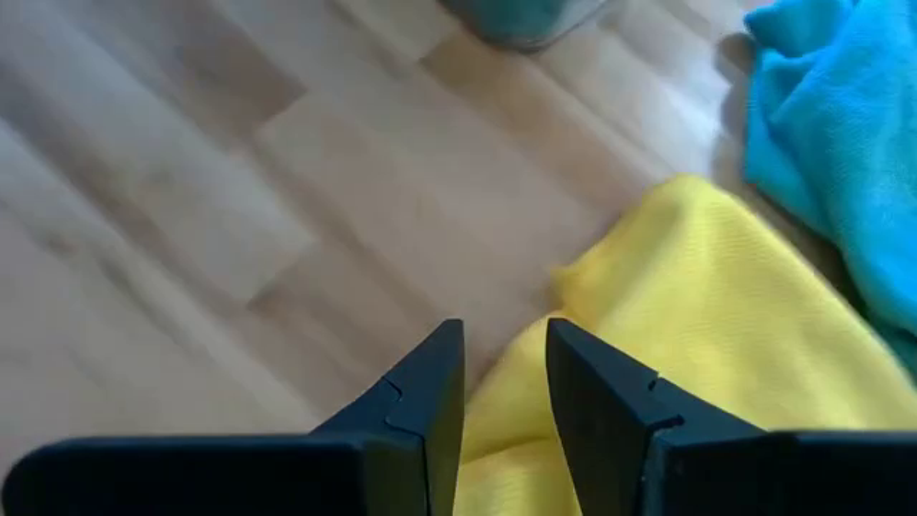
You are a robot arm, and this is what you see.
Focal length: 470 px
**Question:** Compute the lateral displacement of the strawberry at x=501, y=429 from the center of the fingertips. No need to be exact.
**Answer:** The camera can't see the strawberry from here.

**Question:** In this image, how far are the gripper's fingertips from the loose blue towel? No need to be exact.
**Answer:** 19 cm.

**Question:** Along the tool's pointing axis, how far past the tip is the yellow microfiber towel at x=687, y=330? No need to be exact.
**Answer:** 5 cm.

